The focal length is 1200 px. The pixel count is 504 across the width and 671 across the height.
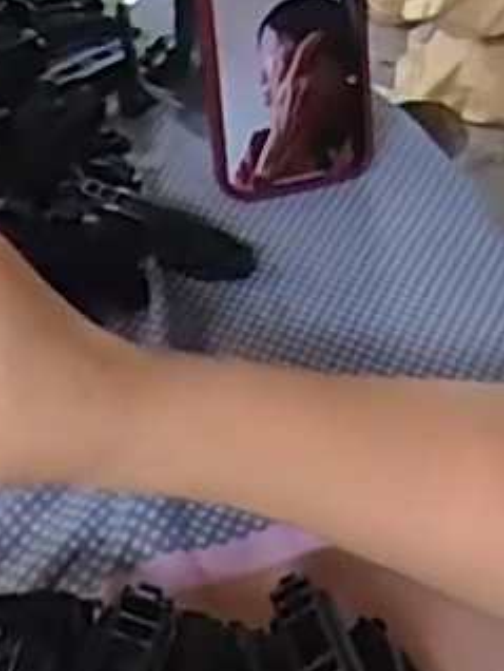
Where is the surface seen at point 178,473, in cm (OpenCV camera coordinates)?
(-2.0, 3.8, 33.2)

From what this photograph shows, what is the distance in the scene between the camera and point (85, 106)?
528 millimetres

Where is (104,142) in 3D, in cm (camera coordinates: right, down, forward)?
(-6.8, -8.9, 54.6)

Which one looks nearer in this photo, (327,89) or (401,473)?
(401,473)

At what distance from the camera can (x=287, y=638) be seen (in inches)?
13.00

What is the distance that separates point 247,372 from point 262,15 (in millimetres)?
229

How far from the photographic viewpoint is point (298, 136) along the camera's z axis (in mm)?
539

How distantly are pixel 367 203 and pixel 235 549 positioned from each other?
21.8cm

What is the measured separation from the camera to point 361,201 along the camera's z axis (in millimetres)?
551

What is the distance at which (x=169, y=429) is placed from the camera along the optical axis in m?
0.325

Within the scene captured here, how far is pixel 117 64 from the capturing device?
1.876 ft

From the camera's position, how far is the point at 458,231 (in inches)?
21.03

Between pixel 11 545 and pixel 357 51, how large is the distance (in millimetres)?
280

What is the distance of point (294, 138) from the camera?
53.8 centimetres

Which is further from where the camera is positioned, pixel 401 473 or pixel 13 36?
pixel 13 36

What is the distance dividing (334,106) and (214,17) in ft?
0.231

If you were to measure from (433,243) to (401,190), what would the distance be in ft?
0.133

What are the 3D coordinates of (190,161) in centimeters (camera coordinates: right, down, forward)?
(-2.9, -8.3, 56.4)

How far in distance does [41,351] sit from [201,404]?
0.155 ft

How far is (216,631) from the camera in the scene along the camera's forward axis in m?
0.331
